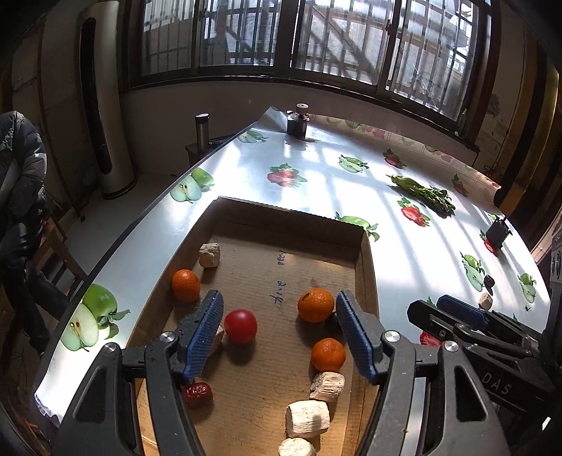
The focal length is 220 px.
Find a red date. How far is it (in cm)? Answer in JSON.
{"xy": [197, 395], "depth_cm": 12.9}
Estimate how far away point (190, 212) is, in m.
0.296
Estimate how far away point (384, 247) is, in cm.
29.3
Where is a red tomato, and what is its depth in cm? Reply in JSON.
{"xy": [241, 323], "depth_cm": 17.1}
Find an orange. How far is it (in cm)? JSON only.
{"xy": [315, 306], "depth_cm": 18.8}
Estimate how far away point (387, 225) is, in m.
0.331
